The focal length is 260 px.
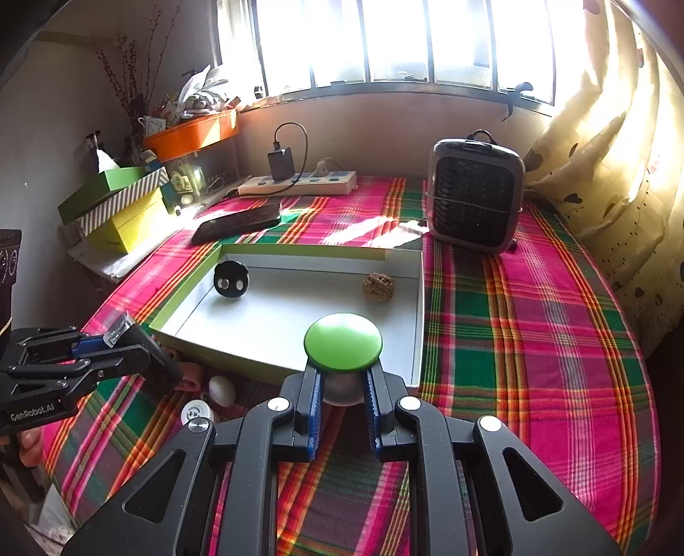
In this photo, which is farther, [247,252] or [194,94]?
[194,94]

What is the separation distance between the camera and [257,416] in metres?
0.073

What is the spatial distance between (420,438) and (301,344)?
0.170m

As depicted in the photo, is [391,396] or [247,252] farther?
[247,252]

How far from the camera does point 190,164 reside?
1.744 feet

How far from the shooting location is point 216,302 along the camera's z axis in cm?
27.5

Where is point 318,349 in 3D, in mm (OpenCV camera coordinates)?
(-9, 26, 106)

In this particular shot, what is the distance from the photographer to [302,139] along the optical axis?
0.588 m

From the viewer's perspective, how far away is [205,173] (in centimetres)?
57.5

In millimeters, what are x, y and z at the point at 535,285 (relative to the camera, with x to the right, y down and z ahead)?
(229, -1, 246)

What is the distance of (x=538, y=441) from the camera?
12.7 centimetres

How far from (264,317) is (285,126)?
0.553m

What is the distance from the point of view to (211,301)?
27.7 cm

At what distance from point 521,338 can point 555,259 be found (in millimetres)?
183

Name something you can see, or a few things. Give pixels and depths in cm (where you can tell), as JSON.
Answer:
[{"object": "walnut", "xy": [378, 287], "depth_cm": 23.8}, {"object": "white disc", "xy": [197, 413]}, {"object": "shallow white box", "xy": [417, 299]}]

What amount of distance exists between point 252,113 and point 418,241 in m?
0.592

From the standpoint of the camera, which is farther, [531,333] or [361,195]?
[361,195]

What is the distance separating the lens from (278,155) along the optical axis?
482mm
